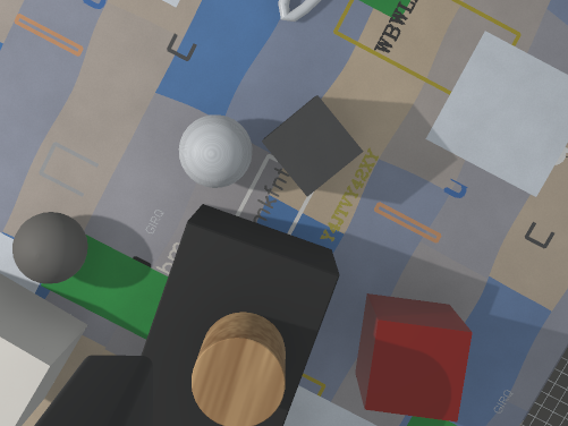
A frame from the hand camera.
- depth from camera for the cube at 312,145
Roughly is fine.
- It's about 343 mm away.
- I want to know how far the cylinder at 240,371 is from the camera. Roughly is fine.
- It's about 298 mm away.
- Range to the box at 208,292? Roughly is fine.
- 331 mm or so.
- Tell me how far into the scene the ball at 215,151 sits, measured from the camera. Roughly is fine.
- 341 mm from the camera.
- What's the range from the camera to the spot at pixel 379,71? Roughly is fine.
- Depth: 373 mm.
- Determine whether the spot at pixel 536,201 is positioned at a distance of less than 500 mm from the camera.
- Yes
